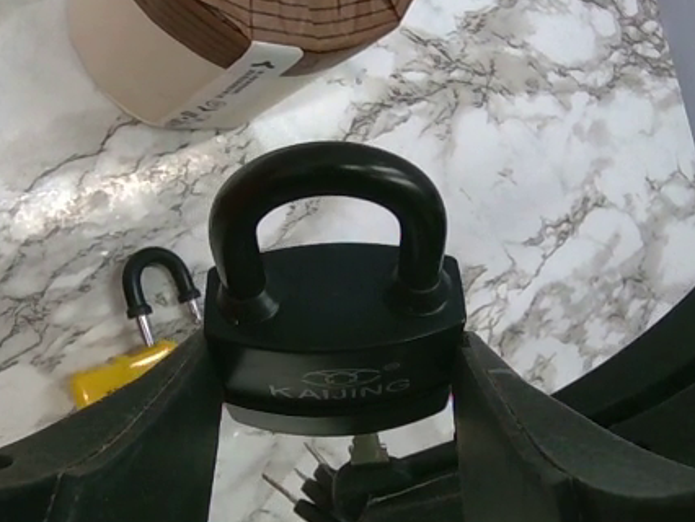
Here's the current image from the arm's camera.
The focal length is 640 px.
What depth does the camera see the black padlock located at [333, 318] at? It's 128 millimeters away.
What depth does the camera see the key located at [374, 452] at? It's 182 millimeters away.
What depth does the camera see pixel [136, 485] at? It's 89 millimeters away.
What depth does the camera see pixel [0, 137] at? It's 261 millimeters away.
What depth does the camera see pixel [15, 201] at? It's 262 millimeters away.
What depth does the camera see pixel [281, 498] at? It's 320 millimeters away.
